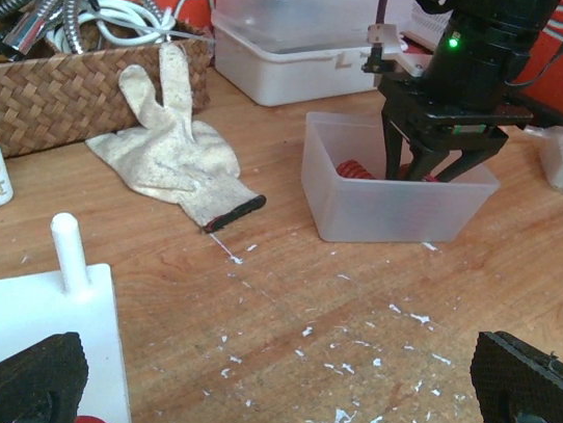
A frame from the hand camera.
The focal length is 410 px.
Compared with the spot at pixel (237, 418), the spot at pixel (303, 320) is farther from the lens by 6 centimetres.
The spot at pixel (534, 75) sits 69 centimetres from the camera.
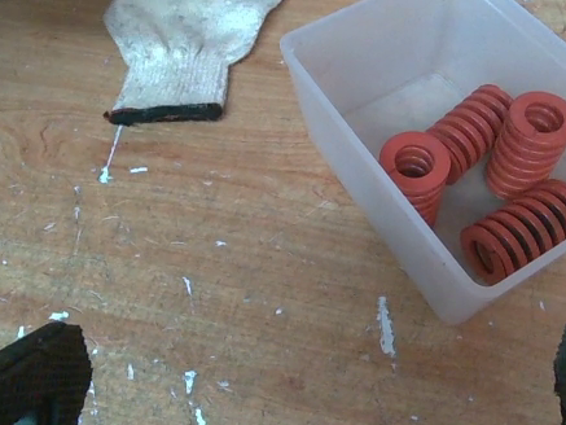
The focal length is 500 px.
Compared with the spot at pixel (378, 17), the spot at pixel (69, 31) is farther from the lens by 11 centimetres.
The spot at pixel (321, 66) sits 25 centimetres from the camera.
